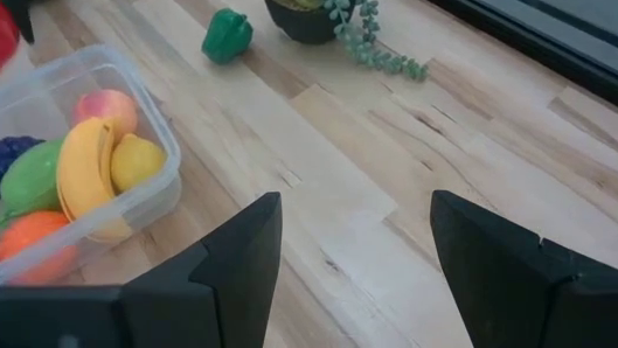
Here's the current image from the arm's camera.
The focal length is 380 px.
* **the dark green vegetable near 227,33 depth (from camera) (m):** 0.382
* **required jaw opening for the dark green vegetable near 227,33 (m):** 0.044
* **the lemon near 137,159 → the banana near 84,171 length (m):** 0.036
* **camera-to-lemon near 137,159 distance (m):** 0.292
